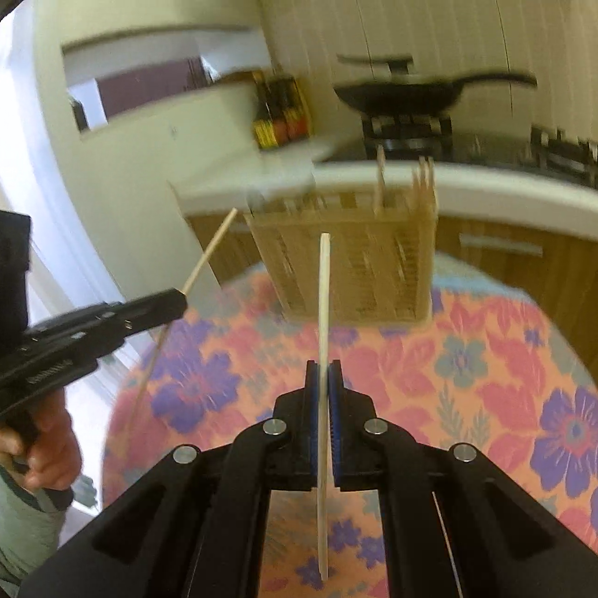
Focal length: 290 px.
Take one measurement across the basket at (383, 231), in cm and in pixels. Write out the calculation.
True size ≈ 15.4 cm
Opposite edges: (341, 190), (344, 324)
Size in the image = √((344 - 341)² + (324 - 190)²) = 134 px
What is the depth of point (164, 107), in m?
0.499
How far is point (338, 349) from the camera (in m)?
0.317
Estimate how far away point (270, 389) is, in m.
0.293
